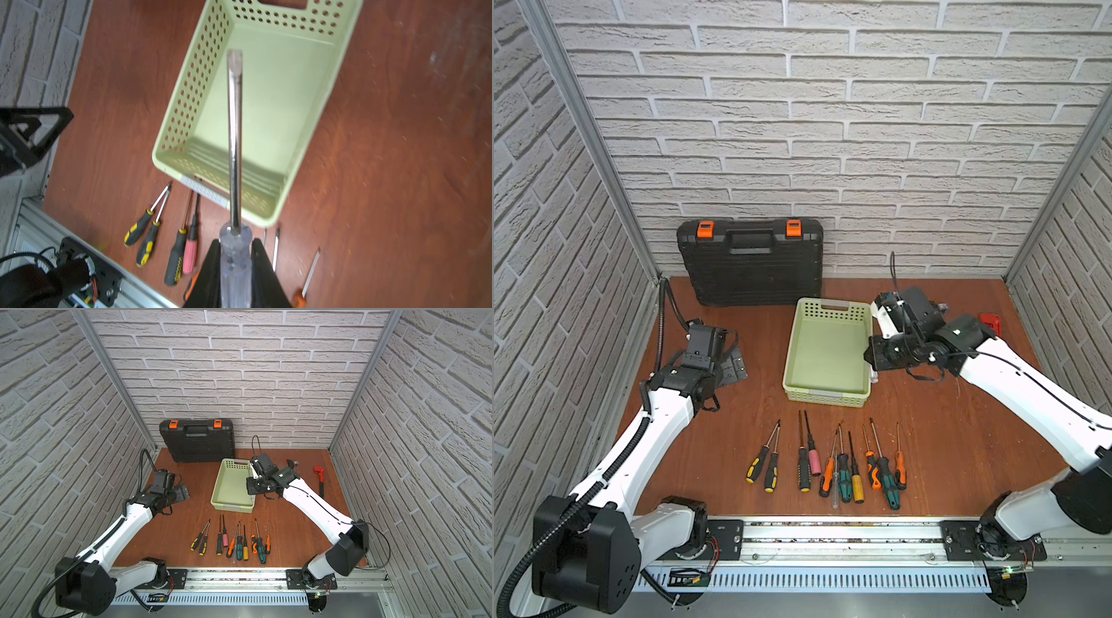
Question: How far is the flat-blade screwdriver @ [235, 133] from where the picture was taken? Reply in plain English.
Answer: The camera is 6.2 cm from the flat-blade screwdriver @ [235, 133].

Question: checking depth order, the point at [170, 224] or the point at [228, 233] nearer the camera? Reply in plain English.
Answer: Should be the point at [228, 233].

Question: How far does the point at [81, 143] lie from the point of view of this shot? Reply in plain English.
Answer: I'd say 44.2 cm.

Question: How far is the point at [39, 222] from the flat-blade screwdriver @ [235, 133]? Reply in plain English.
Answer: They're about 70.3 cm apart.

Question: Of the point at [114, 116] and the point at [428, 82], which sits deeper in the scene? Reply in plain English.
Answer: The point at [114, 116].

